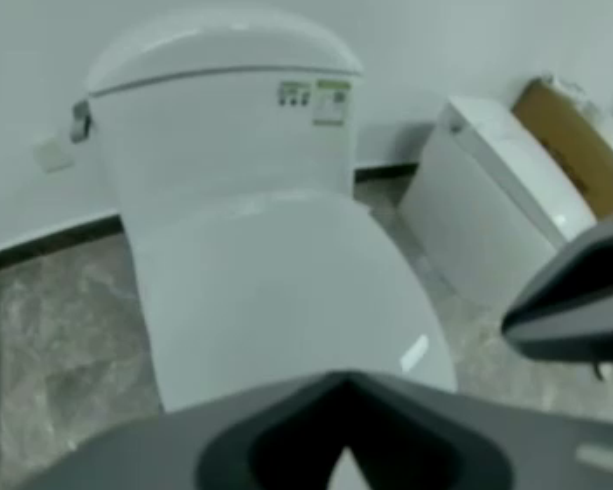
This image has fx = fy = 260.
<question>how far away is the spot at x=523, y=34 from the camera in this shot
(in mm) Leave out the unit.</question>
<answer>613</answer>
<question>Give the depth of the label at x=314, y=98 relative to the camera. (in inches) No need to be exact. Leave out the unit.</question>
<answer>14</answer>
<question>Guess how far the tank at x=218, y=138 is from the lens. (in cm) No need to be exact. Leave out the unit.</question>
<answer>34</answer>
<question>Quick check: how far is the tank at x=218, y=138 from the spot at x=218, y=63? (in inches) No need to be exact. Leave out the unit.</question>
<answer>4</answer>
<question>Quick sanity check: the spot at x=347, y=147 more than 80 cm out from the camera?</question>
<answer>no</answer>
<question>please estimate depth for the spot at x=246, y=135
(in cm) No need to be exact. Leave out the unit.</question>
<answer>35</answer>
